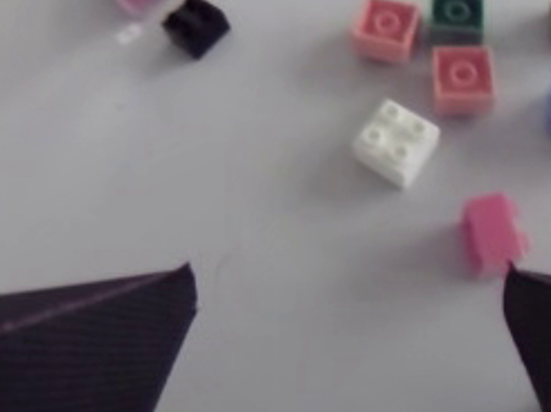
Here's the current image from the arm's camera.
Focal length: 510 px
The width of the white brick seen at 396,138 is 1.4 inches.
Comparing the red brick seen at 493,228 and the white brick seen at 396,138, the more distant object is the white brick.
